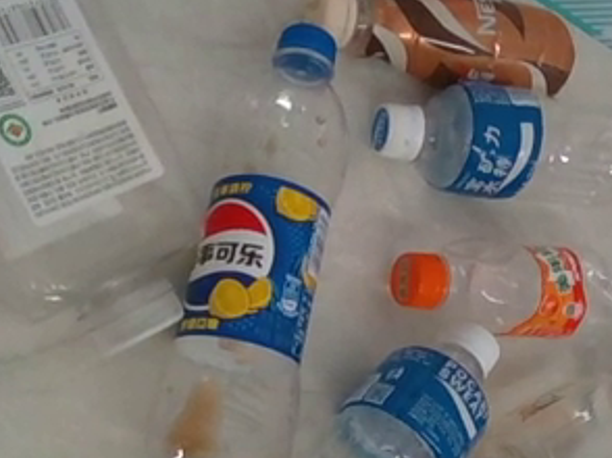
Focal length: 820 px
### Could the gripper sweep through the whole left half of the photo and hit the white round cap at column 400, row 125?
No

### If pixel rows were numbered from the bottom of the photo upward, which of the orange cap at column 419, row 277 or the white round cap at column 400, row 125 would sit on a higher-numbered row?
The white round cap

